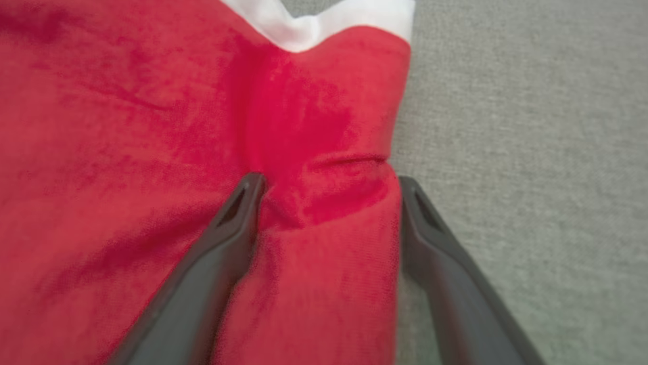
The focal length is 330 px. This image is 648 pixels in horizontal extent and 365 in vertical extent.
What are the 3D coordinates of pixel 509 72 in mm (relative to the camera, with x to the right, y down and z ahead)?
(74, -44, 129)

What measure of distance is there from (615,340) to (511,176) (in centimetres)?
5.0

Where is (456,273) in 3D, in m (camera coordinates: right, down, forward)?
(0.029, 0.020, 0.073)

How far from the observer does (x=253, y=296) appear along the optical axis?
79 mm

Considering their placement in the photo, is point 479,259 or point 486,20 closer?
point 479,259

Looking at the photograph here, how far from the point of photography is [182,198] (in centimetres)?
9.8

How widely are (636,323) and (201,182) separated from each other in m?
0.125

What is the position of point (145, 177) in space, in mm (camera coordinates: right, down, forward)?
(-52, -2, 98)

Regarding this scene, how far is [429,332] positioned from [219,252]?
55 millimetres

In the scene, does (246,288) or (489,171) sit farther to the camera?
(489,171)

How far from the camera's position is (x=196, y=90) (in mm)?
111

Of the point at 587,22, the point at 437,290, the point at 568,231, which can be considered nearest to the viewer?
the point at 437,290

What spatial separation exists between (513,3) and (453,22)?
0.038 metres

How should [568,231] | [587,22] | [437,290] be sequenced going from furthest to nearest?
1. [587,22]
2. [568,231]
3. [437,290]

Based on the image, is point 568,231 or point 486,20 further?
point 486,20

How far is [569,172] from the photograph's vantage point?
104mm

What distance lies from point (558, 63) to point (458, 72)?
4.4cm

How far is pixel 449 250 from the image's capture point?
0.078 meters

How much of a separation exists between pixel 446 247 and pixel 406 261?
0.013 metres

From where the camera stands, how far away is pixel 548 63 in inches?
5.15

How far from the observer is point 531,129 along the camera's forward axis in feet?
0.372

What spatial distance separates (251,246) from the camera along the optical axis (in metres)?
0.087

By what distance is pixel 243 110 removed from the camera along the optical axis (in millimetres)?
114
